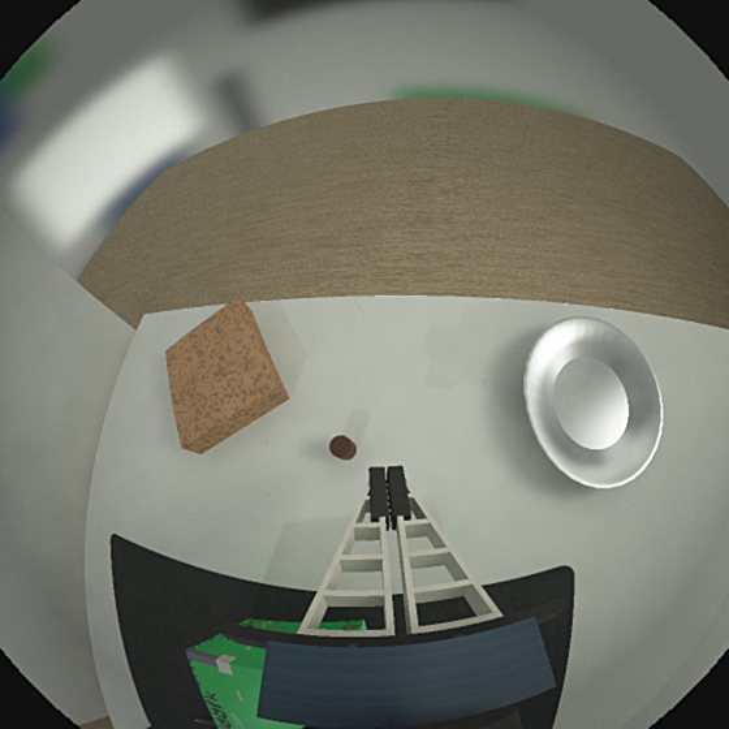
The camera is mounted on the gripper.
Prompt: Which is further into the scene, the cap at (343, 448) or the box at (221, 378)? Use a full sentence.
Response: Depth comparison of the cap at (343, 448) and the box at (221, 378): the farther is the box.

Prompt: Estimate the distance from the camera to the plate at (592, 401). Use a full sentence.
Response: Relative to the camera, the plate at (592, 401) sits at a depth of 7.6 inches.

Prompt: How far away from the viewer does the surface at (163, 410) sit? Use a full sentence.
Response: The surface at (163, 410) sits 10.9 inches from the camera.

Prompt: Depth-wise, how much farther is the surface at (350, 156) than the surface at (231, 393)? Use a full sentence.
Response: Along the viewing axis, the surface at (350, 156) lies beyond the surface at (231, 393) by 63.5 inches.

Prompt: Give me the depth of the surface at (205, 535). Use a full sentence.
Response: The camera is separated from the surface at (205, 535) by 8.2 inches.

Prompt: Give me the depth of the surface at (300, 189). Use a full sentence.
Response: The surface at (300, 189) lies at roughly 68.0 inches from the camera.

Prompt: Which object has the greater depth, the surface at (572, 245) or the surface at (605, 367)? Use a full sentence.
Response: Between the surface at (572, 245) and the surface at (605, 367), the one lying at greater depth is the surface at (572, 245).

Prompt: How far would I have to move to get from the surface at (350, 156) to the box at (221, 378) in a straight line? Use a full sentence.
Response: The direct distance between the surface at (350, 156) and the box at (221, 378) works out to 90.4 inches.

